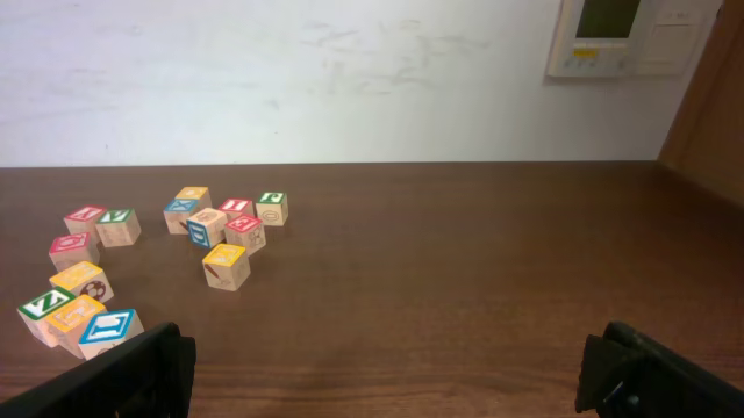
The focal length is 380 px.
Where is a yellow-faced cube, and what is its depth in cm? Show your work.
Pixel: (226, 261)
Endpoints: (204, 267), (249, 267)
Size in the image = 249 - 204 = 45 px
Actual size ~ 4.1 cm
Depth = focal length * actual size / size in the image = 380 * 4.1 / 45 = 34.6 cm
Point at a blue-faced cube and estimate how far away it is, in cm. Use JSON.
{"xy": [114, 325], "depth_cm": 28.0}
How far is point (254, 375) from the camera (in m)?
0.280
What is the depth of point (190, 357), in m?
0.095
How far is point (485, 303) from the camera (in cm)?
34.9
